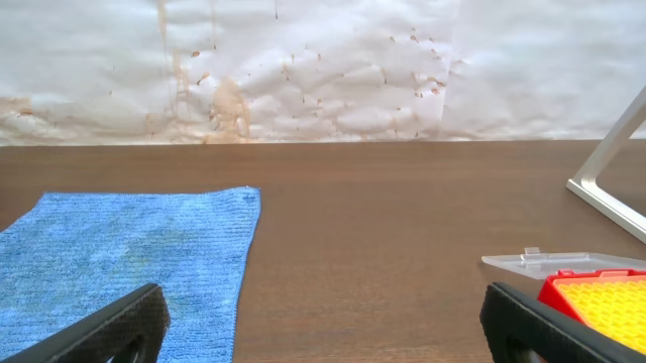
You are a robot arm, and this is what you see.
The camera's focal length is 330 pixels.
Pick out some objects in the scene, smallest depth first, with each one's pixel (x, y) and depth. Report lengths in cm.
- red and yellow box: [611, 301]; 25.0 cm
- blue cloth: [70, 257]; 34.3 cm
- white metal stand: [583, 185]; 45.5 cm

